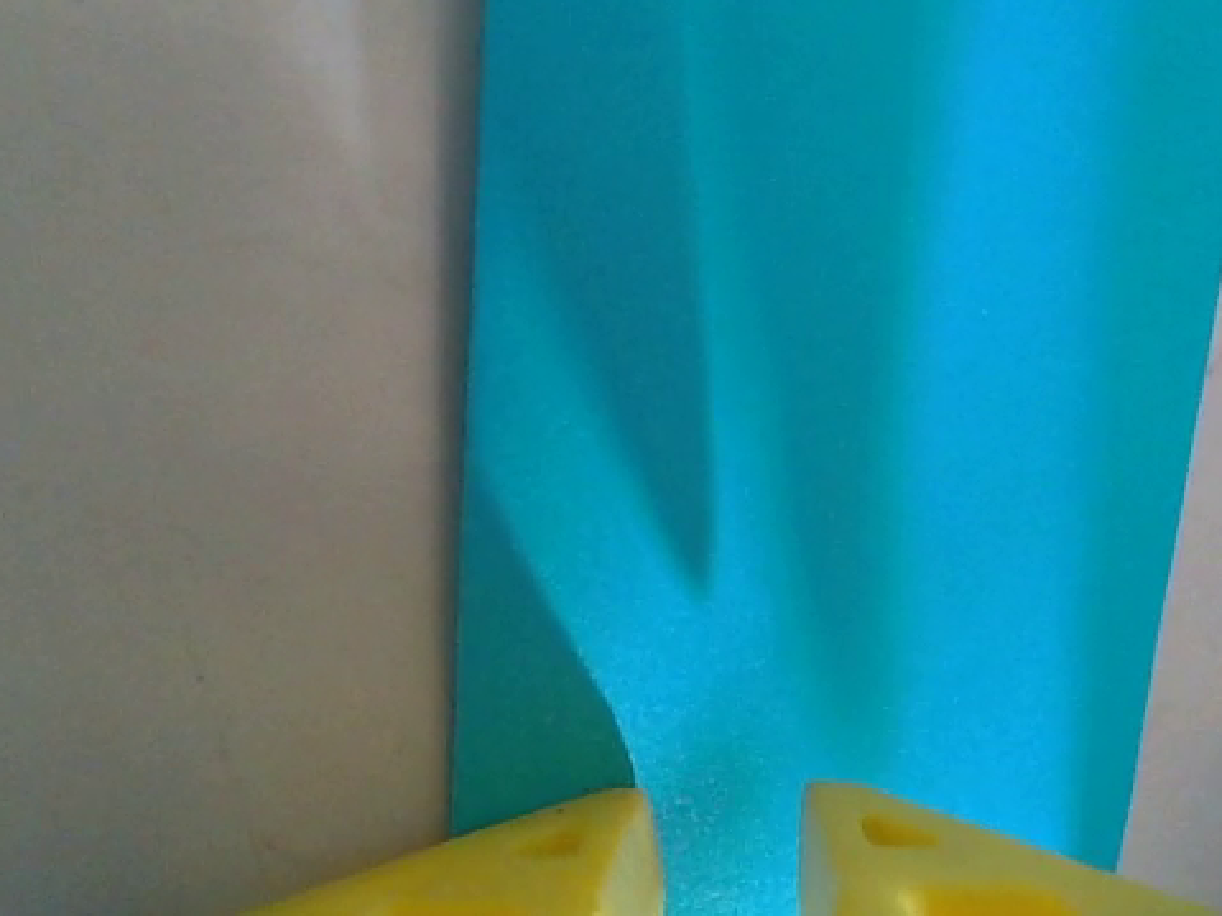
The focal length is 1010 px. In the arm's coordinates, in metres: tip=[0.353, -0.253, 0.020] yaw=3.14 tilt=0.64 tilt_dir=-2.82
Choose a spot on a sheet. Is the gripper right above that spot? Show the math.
Sheet: pixel (873, 361)
Where the gripper would land: (691, 816)
Gap right in the image ≈ 0.020 m
Gap up in the image ≈ 0.042 m
Image right, in the arm's axes = (cos(yaw), sin(yaw)) = (cos(3.14), sin(3.14)) = (-1.000, 0.002)
Image up, in the arm's axes = (-sin(yaw), cos(yaw)) = (-0.002, -1.000)
Move = gap right × image right + gap up × image up = 0.020 × (-1.000, 0.002) + 0.042 × (-0.002, -1.000) = (-0.020, -0.042) m
Target = tip + move = (0.353, -0.253) + (-0.020, -0.042) = (0.333, -0.295) m
Length of the move = √((-0.020)² + (-0.042)²) = 0.047 m
Lined up (within 0.02 m)? 0.047 ≥ 0.02, so no
